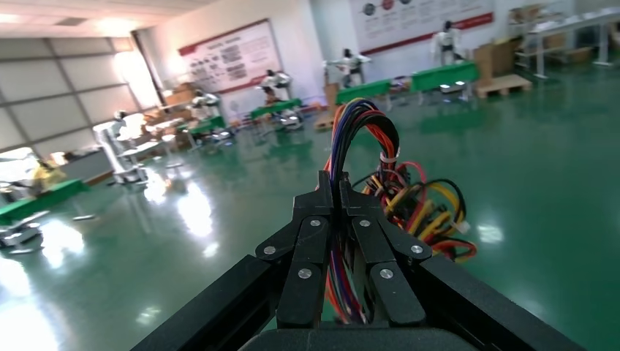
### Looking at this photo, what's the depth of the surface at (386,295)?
I'd say 0.081 m.

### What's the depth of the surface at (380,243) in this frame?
It's roughly 0.104 m from the lens.

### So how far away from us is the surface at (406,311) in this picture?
I'd estimate 0.076 m.

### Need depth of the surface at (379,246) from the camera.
The camera is 0.102 m from the surface at (379,246).

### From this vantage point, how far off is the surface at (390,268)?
It's 0.091 m away.

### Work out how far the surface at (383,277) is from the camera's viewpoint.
Its depth is about 0.088 m.

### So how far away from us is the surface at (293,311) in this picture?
Looks like 0.077 m.

